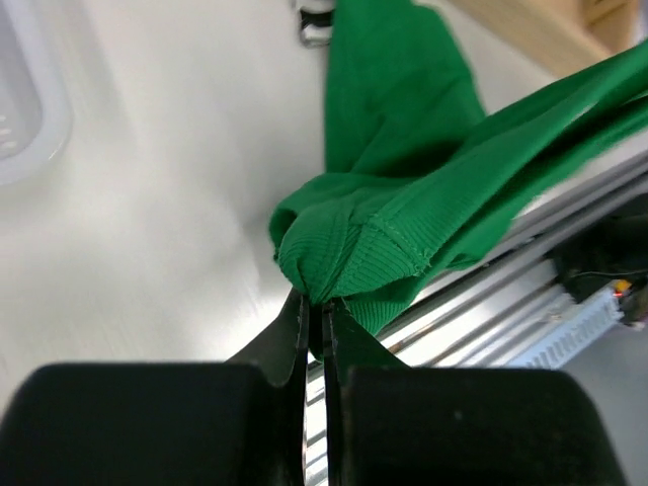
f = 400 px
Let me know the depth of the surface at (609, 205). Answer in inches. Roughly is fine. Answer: 19 in
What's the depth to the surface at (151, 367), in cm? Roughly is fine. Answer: 3 cm
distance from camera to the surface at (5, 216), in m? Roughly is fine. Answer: 0.27 m
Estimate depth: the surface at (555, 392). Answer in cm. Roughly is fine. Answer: 3 cm
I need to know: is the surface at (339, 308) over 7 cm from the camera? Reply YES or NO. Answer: YES
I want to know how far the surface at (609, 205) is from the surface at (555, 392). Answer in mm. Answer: 559 mm
